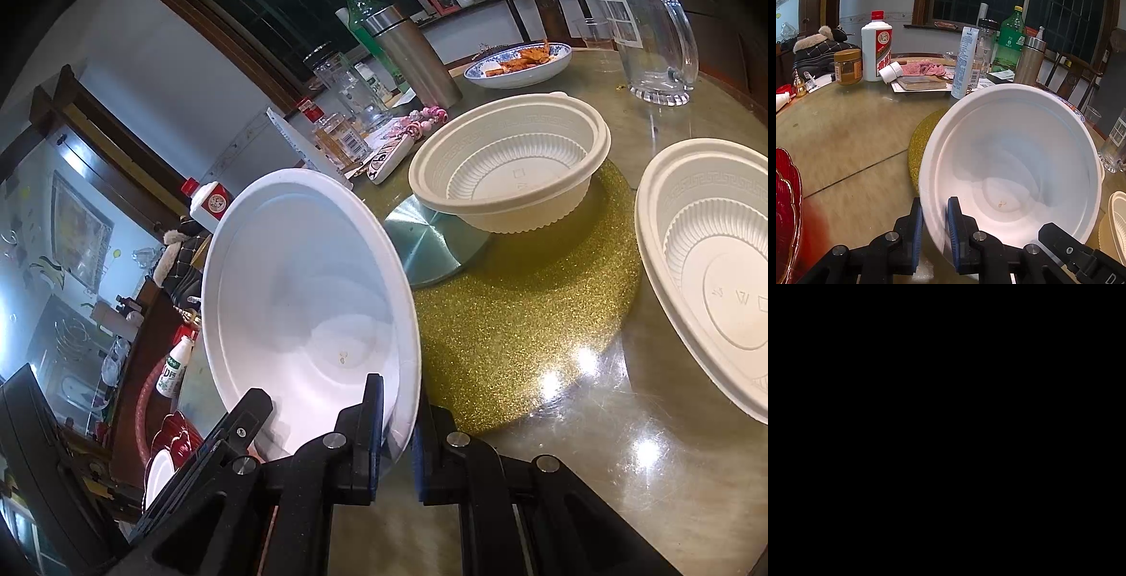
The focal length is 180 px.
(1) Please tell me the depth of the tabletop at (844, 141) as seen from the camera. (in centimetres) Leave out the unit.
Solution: 25.3
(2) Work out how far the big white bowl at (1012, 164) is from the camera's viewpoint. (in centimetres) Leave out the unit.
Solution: 16.3
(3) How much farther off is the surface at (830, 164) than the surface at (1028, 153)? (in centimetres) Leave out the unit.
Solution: 5.2
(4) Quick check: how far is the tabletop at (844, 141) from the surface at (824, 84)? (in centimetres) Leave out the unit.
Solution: 30.9
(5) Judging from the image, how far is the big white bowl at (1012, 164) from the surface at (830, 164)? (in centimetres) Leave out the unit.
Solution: 24.1
